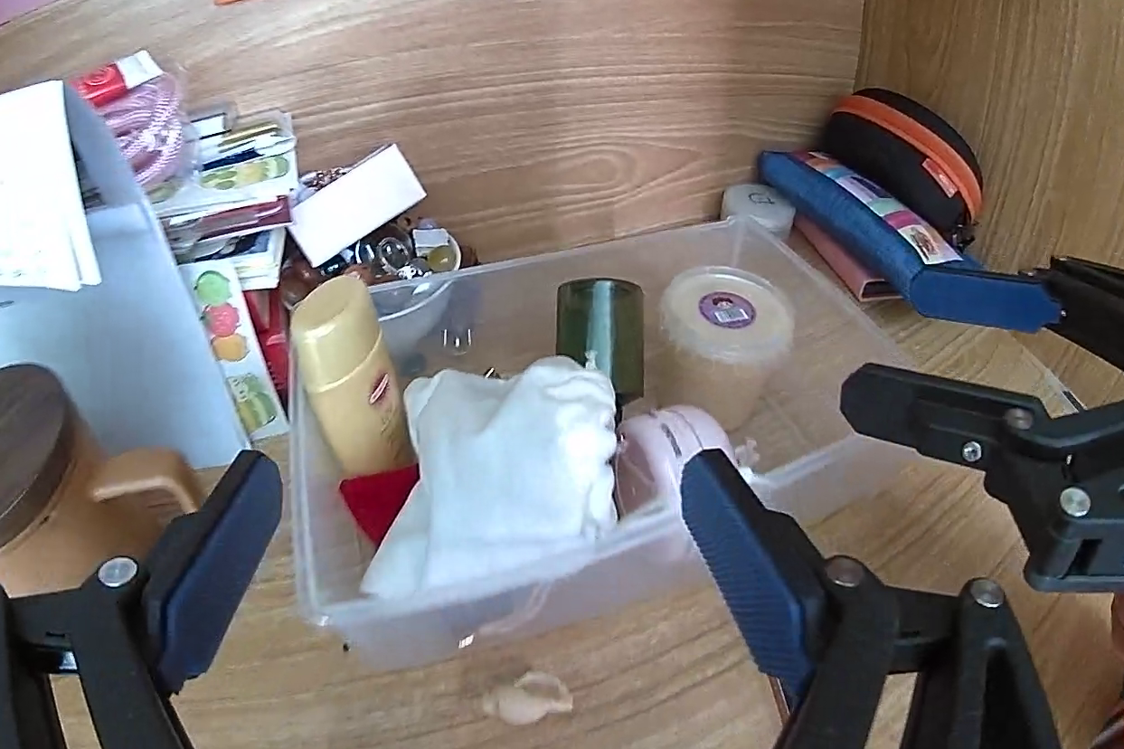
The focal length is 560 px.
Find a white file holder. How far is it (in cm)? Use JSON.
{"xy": [122, 283], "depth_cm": 20.5}
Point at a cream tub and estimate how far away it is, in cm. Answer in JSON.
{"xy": [723, 337], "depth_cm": 23.5}
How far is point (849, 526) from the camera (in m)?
0.214
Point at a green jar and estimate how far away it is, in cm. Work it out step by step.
Position in the image: (599, 328)
Endpoints: (555, 349), (644, 349)
Size in the image = 644 − 555 = 89 px
True size ≈ 4.1 cm
Depth = focal length × true size ÷ size in the image = 560 × 4.1 ÷ 89 = 25.8 cm
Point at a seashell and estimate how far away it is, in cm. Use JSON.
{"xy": [529, 699], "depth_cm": 16.1}
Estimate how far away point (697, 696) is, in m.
0.165
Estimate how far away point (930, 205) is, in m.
0.315
